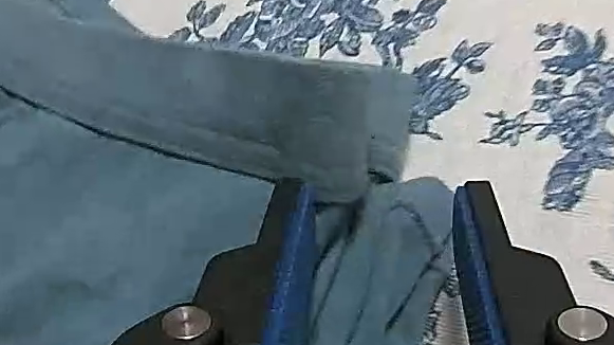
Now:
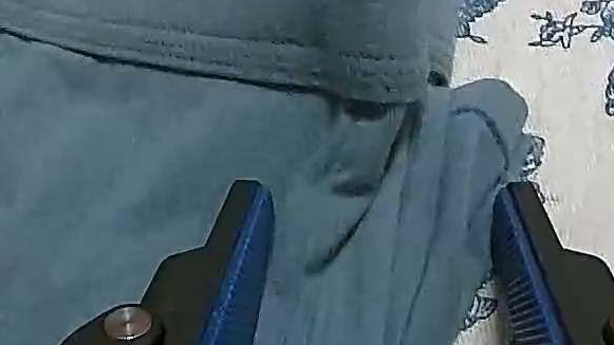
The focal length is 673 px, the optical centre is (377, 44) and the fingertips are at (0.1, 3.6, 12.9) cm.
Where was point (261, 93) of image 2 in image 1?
[231, 179]
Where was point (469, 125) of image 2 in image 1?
[399, 221]
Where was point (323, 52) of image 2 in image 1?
[284, 149]
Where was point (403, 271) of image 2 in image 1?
out of view
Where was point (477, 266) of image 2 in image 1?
[404, 342]
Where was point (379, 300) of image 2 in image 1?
out of view
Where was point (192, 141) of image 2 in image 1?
[174, 213]
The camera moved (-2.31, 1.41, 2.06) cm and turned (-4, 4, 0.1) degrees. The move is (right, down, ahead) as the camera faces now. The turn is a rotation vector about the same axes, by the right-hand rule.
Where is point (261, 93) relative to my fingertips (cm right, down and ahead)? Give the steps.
Match in image 1: (231, 179)
Lens distortion: small
Corrected for the turn = (231, 179) rotated by (4, -4, -0.1) degrees = (183, 133)
Disparity in x = 183 − 261 = -78 px
Pixels from centre = 183 − 377 = -194 px
Depth = (focal length × move right − pixels from centre × move ahead) / disparity = (673 × (-2.31) − (-194) × 2.06) / (-78) = (-1554.63 − (-399.64)) / (-78) = -1154.99 / (-78) = 14.8 cm
Right of the camera = (x − centre x) × depth / focal length = (261 − 377) × 14.8 / 673 = -2.6 cm
Down from the camera = (y − centre y) × depth / focal length = (93 − 44) × 14.8 / 673 = 1.1 cm
Offset = (right, down, depth) − fingertips = (-2.6, 1.1, 14.8) − (0.1, 3.6, 12.9) = (-2.7, -2.5, 1.9) cm
Between the fingers? no
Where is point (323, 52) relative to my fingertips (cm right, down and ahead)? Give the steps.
Match in image 1: (284, 149)
Lens distortion: small
Corrected for the turn = (284, 149) rotated by (4, -4, -0.1) degrees = (237, 102)
Disparity in x = 237 − 323 = -86 px
Pixels from centre = 237 − 377 = -140 px
Depth = (focal length × move right − pixels from centre × move ahead) / disparity = (673 × (-2.31) − (-140) × 2.06) / (-86) = (-1554.63 − (-288.4)) / (-86) = -1266.23 / (-86) = 14.7 cm
Right of the camera = (x − centre x) × depth / focal length = (323 − 377) × 14.7 / 673 = -1.2 cm
Down from the camera = (y − centre y) × depth / focal length = (52 − 44) × 14.7 / 673 = 0.2 cm
Offset = (right, down, depth) − fingertips = (-1.2, 0.2, 14.7) − (0.1, 3.6, 12.9) = (-1.3, -3.4, 1.8) cm
Between the fingers? no
